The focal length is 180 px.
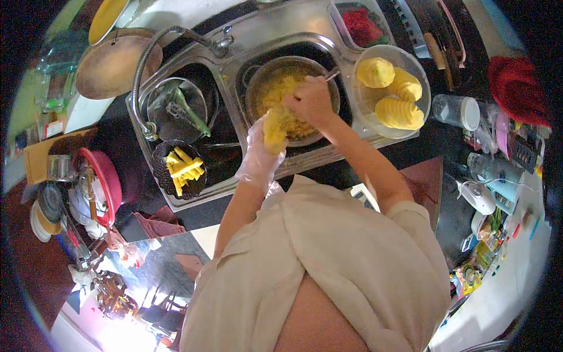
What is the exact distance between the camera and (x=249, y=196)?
1.188ft

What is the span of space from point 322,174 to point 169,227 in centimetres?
60.3

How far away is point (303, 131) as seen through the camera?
0.566m

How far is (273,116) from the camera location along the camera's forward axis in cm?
38.4

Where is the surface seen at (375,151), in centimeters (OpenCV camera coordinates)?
(20.3, -6.1, 34.9)

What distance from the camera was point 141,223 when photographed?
61.9 cm

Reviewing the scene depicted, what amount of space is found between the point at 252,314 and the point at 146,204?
26.37 inches

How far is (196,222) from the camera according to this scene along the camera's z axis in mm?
593

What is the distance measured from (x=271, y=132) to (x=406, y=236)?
0.314 m

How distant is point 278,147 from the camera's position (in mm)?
383

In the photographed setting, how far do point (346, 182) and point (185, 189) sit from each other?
1.675 ft

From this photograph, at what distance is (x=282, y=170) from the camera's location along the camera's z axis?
1.642 feet

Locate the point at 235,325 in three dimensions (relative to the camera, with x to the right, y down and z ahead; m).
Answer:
(-0.050, 0.160, 0.147)

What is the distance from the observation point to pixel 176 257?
6.193 ft

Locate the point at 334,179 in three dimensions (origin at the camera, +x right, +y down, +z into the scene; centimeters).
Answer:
(14.7, -0.2, 48.7)

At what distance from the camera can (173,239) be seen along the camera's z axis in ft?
5.551
